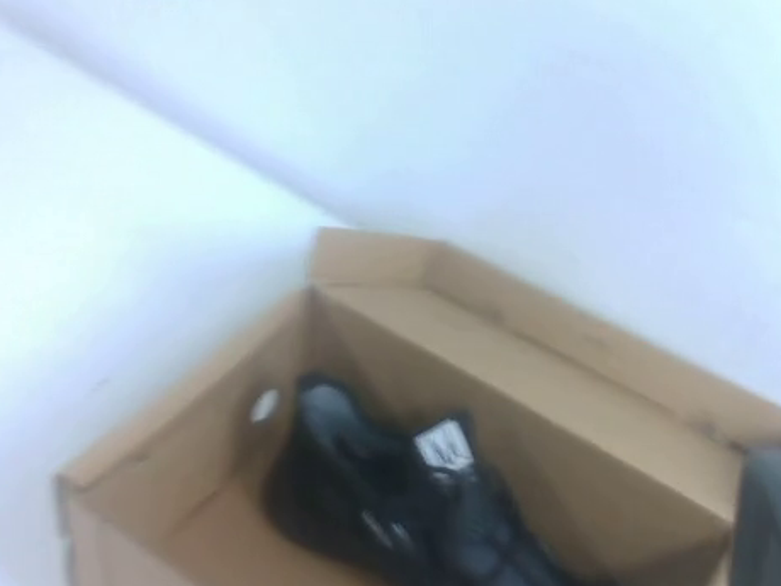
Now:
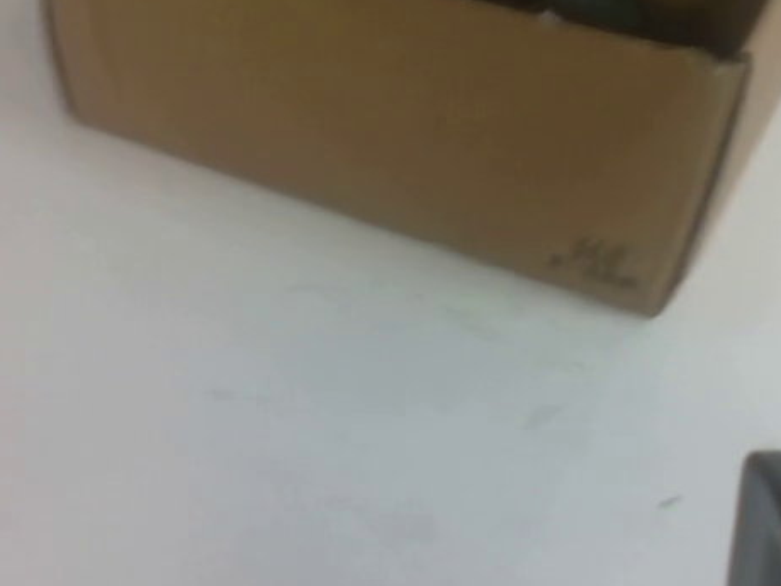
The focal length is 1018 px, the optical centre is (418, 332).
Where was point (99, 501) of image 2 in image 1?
out of view
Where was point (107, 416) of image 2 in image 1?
out of view
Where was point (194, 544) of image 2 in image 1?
out of view
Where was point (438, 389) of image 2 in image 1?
out of view
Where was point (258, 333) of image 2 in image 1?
out of view
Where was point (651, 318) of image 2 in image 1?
out of view
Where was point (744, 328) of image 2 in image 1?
out of view
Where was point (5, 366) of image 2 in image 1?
out of view
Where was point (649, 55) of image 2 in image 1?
out of view
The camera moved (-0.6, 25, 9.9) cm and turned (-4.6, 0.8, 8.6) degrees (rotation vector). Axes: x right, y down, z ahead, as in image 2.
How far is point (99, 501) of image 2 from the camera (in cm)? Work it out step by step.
In image 1: out of view, so can't triangulate
Estimated depth ≈ 37.0 cm
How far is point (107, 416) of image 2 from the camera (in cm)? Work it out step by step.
In image 1: out of view, so can't triangulate
Estimated depth ≈ 39.7 cm
